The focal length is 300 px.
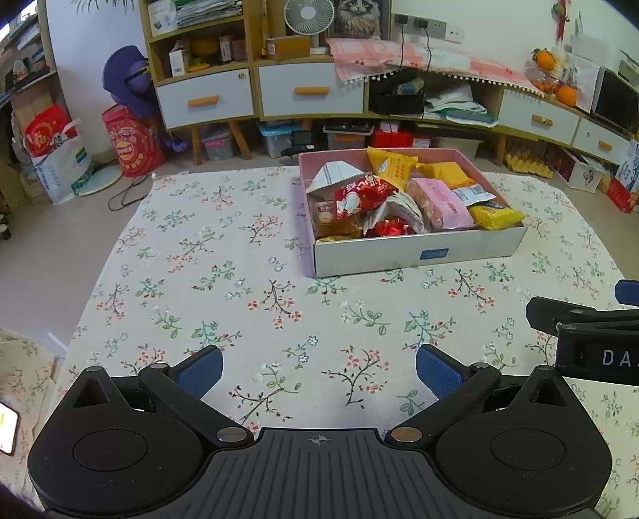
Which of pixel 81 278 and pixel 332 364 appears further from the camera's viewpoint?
pixel 81 278

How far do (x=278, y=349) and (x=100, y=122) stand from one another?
1624 mm

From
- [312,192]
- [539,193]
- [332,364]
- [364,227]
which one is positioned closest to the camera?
[332,364]

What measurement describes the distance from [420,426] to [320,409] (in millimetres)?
171

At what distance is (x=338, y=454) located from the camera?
55mm

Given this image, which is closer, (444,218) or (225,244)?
(444,218)

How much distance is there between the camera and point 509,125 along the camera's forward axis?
91.7cm

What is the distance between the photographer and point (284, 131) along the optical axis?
40.01 inches

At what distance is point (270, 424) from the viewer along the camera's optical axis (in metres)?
0.210

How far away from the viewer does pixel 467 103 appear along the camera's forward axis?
35.69 inches

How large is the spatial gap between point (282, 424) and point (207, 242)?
0.236 meters

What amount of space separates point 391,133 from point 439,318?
95.7 centimetres

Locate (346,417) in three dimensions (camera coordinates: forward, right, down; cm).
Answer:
(21.2, 2.0, 11.0)

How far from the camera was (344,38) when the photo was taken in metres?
0.867

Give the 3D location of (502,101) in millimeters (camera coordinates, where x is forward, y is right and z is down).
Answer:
(847, 701, -672)

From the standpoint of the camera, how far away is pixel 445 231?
0.900ft

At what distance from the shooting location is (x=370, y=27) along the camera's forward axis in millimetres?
873

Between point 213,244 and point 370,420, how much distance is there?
10.36 inches

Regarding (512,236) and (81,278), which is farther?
(81,278)

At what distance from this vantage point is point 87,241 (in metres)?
0.884

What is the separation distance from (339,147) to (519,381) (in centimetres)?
115.7

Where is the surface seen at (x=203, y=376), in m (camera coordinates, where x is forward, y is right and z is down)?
(0.114, -0.049, 0.043)

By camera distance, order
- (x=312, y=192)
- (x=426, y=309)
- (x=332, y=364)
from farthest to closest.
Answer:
(x=312, y=192) → (x=426, y=309) → (x=332, y=364)
